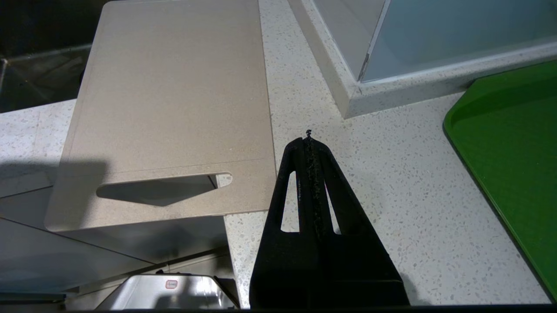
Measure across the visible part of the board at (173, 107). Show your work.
Actual size: about 26.2 cm
Edge pixels: (71, 118), (268, 98)
Apparent size = sqrt((268 - 71)^2 + (118 - 98)^2) = 198 px
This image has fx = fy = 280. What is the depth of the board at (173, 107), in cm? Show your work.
Depth = focal length * actual size / apparent size = 280 * 26.2 / 198 = 37.1 cm
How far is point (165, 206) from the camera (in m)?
0.29
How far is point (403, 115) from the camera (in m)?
0.37
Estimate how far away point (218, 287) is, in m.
0.79
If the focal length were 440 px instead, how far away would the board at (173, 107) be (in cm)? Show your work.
Depth = focal length * actual size / apparent size = 440 * 26.2 / 198 = 58.2 cm
